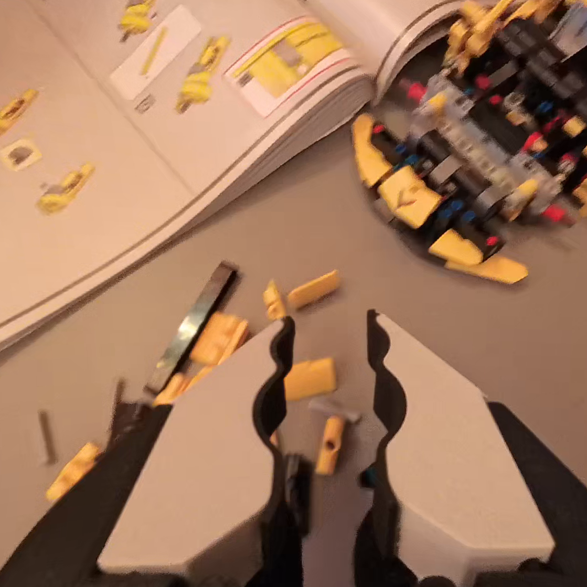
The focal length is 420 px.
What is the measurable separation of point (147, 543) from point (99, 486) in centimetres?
1.7

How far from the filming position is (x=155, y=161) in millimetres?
239

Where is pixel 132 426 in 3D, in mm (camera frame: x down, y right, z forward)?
(60, -69, 186)

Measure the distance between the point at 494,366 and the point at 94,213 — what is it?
21.2 centimetres

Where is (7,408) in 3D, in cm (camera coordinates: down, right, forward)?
(5.3, -12.5, 19.6)

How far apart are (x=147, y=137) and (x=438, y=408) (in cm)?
21.4

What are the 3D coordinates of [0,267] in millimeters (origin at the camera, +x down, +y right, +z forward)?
(-9, -136, 220)

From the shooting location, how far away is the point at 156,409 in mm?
93

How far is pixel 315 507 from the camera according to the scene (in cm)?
17.2

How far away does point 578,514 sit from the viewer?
0.060 metres

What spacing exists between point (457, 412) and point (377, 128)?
17.2 cm

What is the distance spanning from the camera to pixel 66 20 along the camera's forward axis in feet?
0.891

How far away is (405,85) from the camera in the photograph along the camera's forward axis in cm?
24.1

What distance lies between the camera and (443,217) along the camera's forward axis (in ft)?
0.658

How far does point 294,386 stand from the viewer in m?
0.189

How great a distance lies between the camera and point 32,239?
0.742 ft
